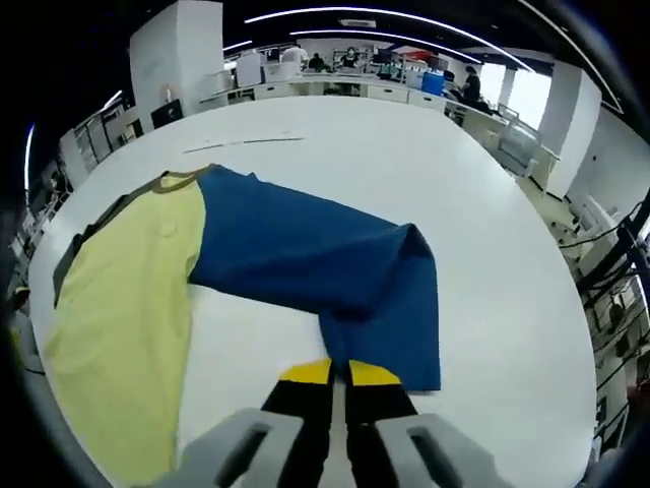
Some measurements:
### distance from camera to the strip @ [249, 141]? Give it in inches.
around 13.9 in

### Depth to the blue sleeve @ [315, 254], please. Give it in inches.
around 6.4 in

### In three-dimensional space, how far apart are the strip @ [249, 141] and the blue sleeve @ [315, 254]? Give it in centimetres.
around 33.8 cm

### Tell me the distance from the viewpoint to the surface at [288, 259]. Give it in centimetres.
around 16.0 cm

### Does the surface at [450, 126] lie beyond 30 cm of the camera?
yes

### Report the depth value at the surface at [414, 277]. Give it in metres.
around 0.161 m

